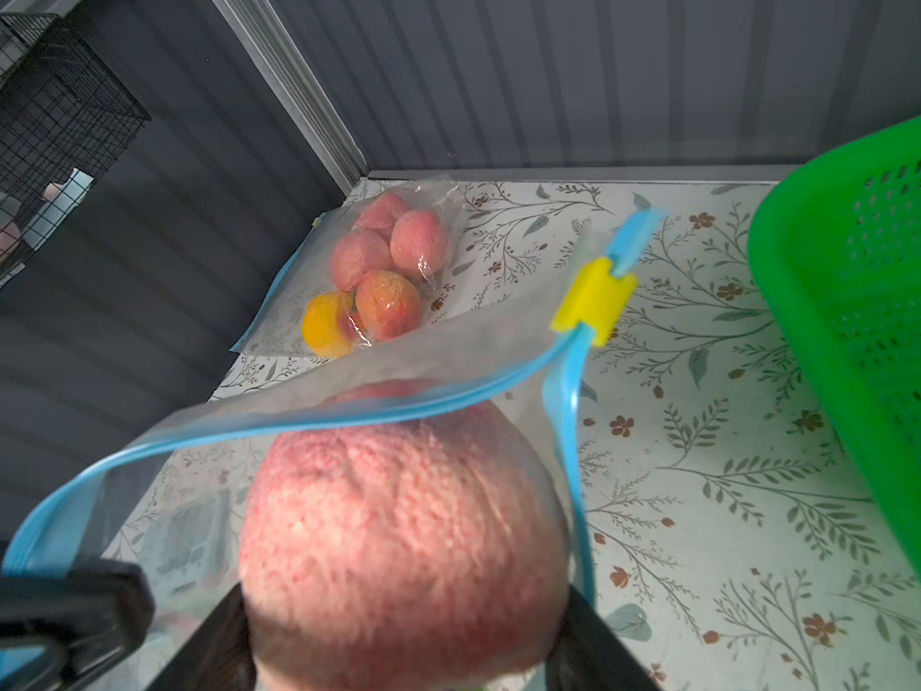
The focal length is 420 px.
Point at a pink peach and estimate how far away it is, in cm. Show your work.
Location: (398, 557)
Edge pixels: (246, 601), (569, 544)
Size in pixels = √((569 - 246)² + (601 - 544)²) = 328 px
Real size ≈ 6.4 cm
Depth = focal length · real size / size in pixels = 420 · 6.4 / 328 = 8.2 cm
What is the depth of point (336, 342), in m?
0.455
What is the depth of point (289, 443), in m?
0.088
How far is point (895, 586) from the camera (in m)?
0.221
